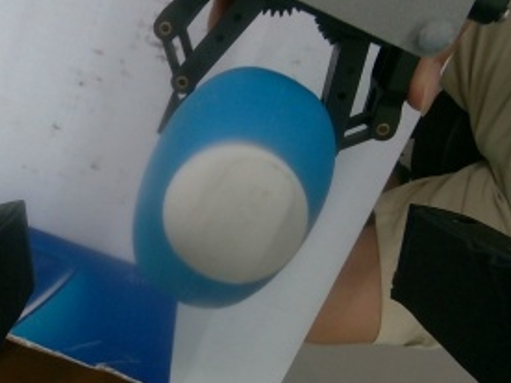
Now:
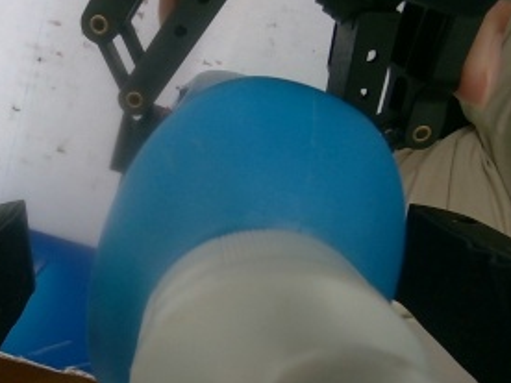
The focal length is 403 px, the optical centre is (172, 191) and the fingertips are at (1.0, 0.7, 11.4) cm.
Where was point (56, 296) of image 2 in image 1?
[86, 300]
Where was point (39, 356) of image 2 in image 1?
[74, 352]
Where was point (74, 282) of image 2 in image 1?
[101, 286]
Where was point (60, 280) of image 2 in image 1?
[87, 285]
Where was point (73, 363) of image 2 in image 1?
[103, 360]
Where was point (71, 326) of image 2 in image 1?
[100, 326]
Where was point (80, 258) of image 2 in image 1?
[107, 267]
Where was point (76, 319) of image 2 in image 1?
[104, 320]
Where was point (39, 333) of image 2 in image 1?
[73, 332]
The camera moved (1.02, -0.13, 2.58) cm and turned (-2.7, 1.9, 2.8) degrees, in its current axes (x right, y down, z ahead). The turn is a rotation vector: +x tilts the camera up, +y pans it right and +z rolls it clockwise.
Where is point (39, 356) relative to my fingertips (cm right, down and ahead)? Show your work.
In image 1: (74, 352)
Lens distortion: small
With the camera's turn undone = (74, 352) rotated by (2.7, -1.9, -2.8) degrees = (69, 336)
Parallax in x = 69 − 39 = 30 px
Pixels from centre = 69 − 172 = -103 px
Depth = (focal length × move right − pixels from centre × move ahead) ÷ parallax = (403 × 1.02 − (-103) × 2.58) ÷ 30 = (411.06 − (-265.74)) ÷ 30 = 676.8 ÷ 30 = 22.6 cm
Right of the camera = (x − centre x) × depth ÷ focal length = (39 − 172) × 22.6 ÷ 403 = -7.5 cm
Down from the camera = (y − centre y) × depth ÷ focal length = (356 − 191) × 22.6 ÷ 403 = 9.3 cm
From the fingertips = (right, down, depth) − fingertips = (-7.5, 9.3, 22.6) − (1.0, 0.7, 11.4) = (-8.5, 8.6, 11.2) cm
Between the fingers? no
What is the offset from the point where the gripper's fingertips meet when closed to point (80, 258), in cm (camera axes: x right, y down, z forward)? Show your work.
In image 1: (107, 267)
Lens distortion: small
With the camera's turn undone = (107, 267) rotated by (2.7, -1.9, -2.8) degrees = (97, 251)
Parallax in x = 97 − 80 = 17 px
Pixels from centre = 97 − 172 = -75 px
Depth = (focal length × move right − pixels from centre × move ahead) ÷ parallax = (403 × 1.02 − (-75) × 2.58) ÷ 17 = (411.06 − (-193.5)) ÷ 17 = 604.56 ÷ 17 = 35.6 cm
Right of the camera = (x − centre x) × depth ÷ focal length = (80 − 172) × 35.6 ÷ 403 = -8.1 cm
Down from the camera = (y − centre y) × depth ÷ focal length = (258 − 191) × 35.6 ÷ 403 = 5.9 cm
From the fingertips = (right, down, depth) − fingertips = (-8.1, 5.9, 35.6) − (1.0, 0.7, 11.4) = (-9.1, 5.2, 24.2) cm
Between the fingers? no
